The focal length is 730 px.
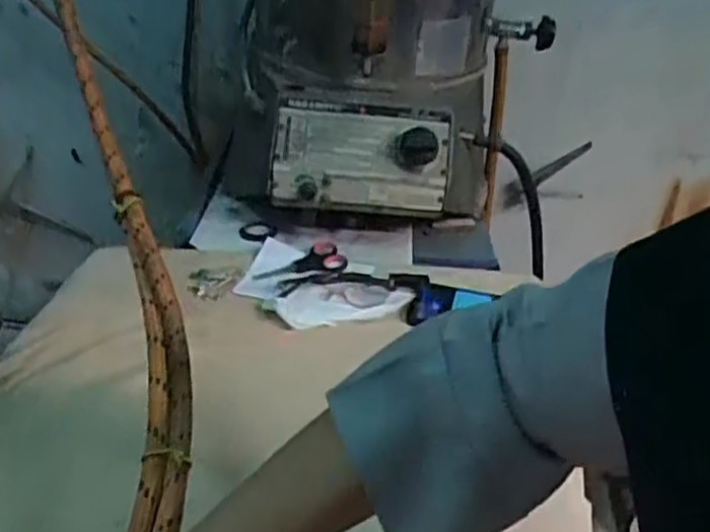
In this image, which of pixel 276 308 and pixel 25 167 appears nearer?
pixel 276 308

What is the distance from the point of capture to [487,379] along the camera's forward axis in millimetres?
332

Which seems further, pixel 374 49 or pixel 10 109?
pixel 10 109

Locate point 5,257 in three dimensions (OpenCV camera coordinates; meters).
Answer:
(-0.863, -0.020, 1.810)

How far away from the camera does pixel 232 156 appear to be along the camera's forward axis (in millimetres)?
1162

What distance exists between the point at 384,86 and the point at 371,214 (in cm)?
16.4

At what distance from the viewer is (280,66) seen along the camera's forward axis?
0.978 m

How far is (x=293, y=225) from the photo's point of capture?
998mm

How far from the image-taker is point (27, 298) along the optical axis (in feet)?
5.855

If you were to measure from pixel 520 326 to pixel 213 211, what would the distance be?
792 millimetres

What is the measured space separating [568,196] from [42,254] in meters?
1.238

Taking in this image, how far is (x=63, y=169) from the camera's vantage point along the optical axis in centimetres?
171.2

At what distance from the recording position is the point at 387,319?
825 millimetres

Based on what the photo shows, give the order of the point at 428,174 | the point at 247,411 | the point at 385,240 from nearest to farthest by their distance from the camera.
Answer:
the point at 247,411 < the point at 428,174 < the point at 385,240

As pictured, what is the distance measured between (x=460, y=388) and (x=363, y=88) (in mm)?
676

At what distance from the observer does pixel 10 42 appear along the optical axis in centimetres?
151.3

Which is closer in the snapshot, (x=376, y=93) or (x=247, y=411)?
(x=247, y=411)

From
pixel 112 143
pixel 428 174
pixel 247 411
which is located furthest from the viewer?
pixel 428 174

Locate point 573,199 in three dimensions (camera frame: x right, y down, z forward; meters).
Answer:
(0.453, -0.139, 1.513)

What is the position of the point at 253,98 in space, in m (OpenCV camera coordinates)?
(-0.136, -0.223, 0.975)

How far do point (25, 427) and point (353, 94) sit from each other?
55.2cm

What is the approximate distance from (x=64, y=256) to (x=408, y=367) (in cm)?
160.1

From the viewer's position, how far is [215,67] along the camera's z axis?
4.597 feet
